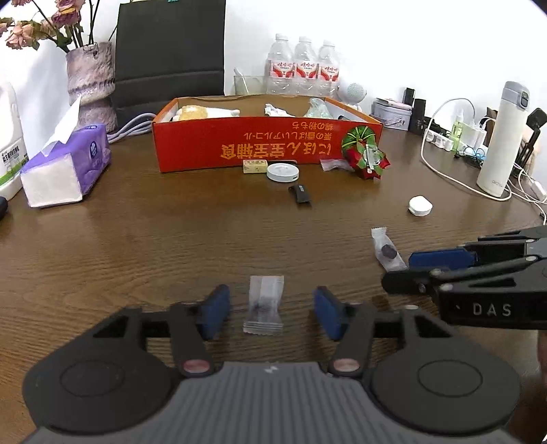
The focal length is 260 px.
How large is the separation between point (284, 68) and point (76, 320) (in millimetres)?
633

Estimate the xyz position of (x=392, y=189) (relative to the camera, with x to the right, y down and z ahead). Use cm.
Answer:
(16.5, -5.4, 31.9)

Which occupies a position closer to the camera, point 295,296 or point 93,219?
point 295,296

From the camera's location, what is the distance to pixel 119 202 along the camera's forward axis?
257 mm

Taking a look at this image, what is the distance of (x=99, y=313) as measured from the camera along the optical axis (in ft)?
0.474

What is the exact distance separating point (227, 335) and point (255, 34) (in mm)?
668

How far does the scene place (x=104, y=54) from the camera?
386 mm

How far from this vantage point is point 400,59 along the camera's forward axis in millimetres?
587

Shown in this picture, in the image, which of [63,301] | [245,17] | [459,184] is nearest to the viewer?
[63,301]

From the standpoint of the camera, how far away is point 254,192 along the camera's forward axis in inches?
11.20

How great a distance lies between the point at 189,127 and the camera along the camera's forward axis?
0.936 feet

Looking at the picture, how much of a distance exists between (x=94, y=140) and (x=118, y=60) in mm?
283

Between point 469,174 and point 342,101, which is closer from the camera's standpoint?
point 469,174

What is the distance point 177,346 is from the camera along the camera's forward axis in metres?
0.067

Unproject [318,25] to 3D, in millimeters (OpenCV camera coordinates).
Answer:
(124, -542, 510)

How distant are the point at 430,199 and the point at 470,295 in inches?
10.29

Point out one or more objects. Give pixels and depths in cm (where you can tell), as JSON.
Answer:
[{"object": "red cardboard box", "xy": [267, 143], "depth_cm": 32.4}, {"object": "white thermos", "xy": [503, 140]}, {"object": "red-green bow ornament", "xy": [371, 161], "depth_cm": 32.4}, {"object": "white round disc", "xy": [282, 171], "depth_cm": 31.3}, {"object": "purple tissue pack", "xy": [68, 167], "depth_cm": 22.3}, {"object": "black USB stick", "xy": [301, 195], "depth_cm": 27.5}]

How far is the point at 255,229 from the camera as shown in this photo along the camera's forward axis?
23.2 centimetres
